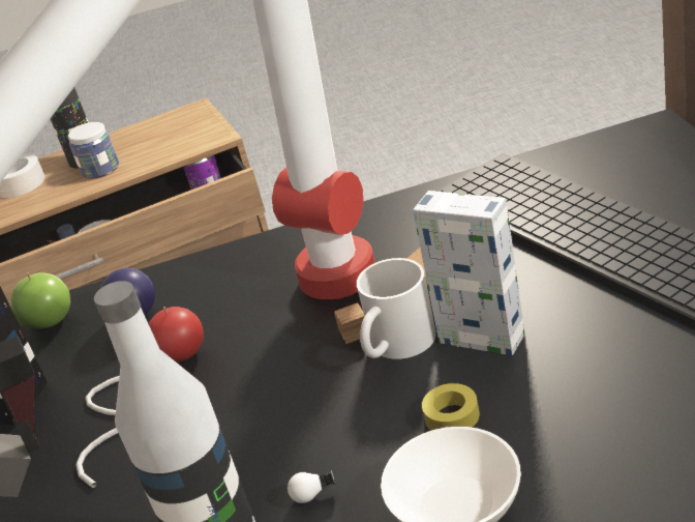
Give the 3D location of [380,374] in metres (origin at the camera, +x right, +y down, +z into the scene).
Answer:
(0.035, 0.121, 1.089)

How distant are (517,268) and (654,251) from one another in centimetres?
15.7

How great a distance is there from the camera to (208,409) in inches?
32.28

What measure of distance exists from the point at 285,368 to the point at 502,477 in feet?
1.023

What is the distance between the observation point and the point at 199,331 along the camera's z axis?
116.4 centimetres

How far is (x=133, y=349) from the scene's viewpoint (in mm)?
771

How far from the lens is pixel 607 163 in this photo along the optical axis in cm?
134.9

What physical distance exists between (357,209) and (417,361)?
207 millimetres

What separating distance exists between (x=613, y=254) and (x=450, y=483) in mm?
367

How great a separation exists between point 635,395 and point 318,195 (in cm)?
41.0

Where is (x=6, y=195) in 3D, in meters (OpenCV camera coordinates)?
(-0.762, -0.147, 2.295)

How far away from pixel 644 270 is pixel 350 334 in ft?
1.094

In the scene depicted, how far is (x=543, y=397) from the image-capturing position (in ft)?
3.307

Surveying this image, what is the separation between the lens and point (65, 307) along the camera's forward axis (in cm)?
128.3

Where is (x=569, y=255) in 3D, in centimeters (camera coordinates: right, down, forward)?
(25.7, -0.7, 117.2)

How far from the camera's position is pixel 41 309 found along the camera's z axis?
1259 mm

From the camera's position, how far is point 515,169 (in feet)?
4.440

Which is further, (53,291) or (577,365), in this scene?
(53,291)

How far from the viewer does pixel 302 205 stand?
1163mm
